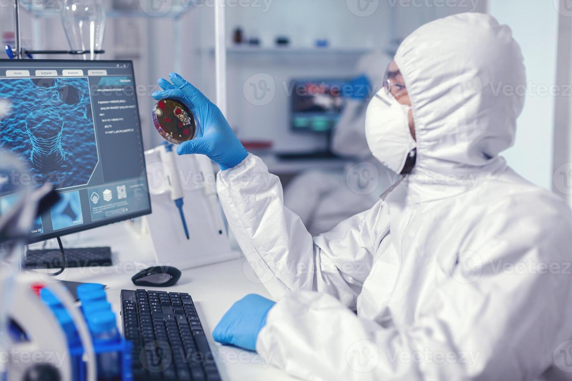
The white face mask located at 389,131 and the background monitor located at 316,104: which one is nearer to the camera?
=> The white face mask.
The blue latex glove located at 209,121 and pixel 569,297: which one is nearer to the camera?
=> Pixel 569,297.
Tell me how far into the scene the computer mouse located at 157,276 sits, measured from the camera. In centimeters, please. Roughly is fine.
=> 146cm.
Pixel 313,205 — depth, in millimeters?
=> 2830mm.
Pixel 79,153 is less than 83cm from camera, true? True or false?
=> False.
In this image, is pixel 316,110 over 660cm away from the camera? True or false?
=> False.
